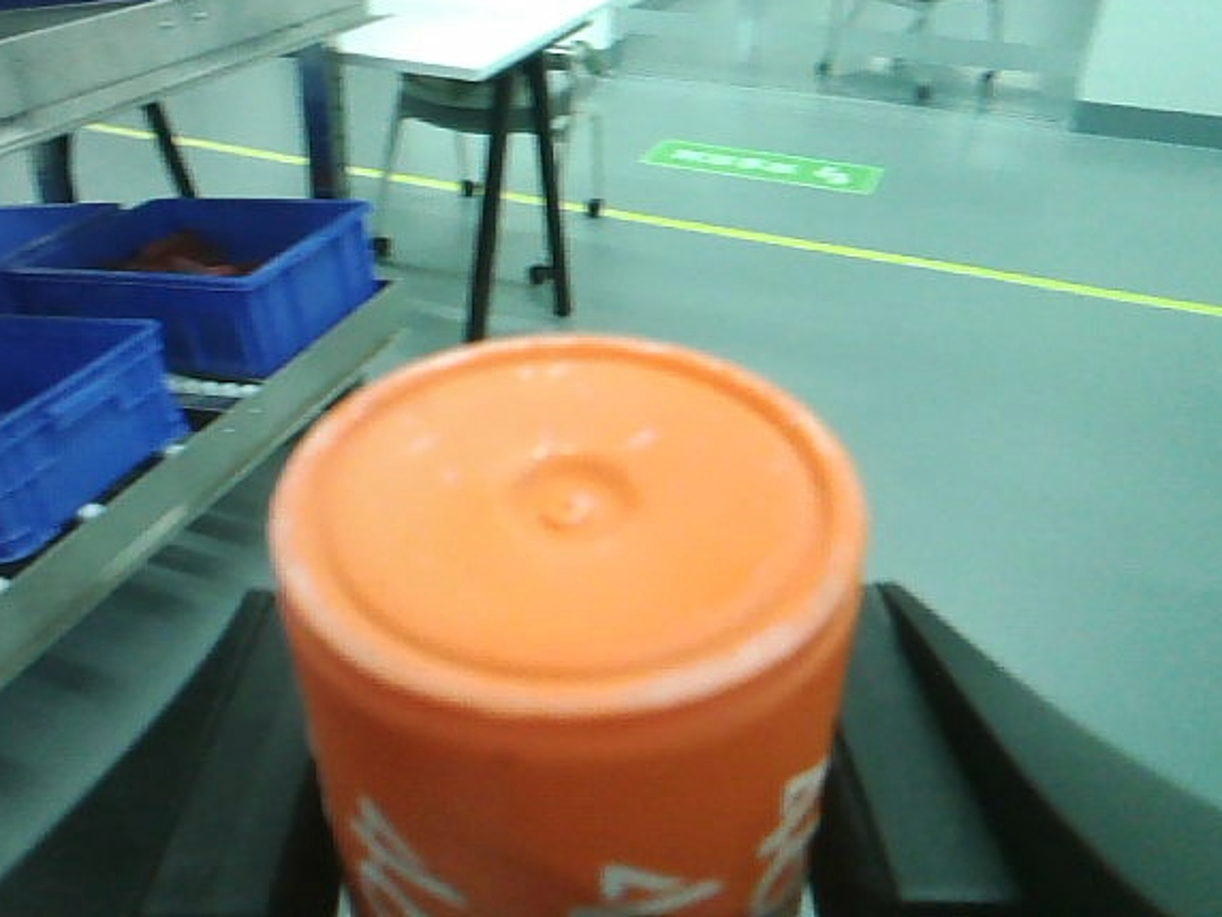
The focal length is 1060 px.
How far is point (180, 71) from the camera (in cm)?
102.1
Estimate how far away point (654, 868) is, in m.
0.072
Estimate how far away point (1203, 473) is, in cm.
202.1
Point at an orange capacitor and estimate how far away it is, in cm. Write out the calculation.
Location: (571, 620)
Opposite edges: (287, 626), (853, 626)
Apparent span = 853 - 287 = 566 px
True span ≈ 4.1 cm
Depth = focal length · true span / apparent span = 1060 · 4.1 / 566 = 7.7 cm
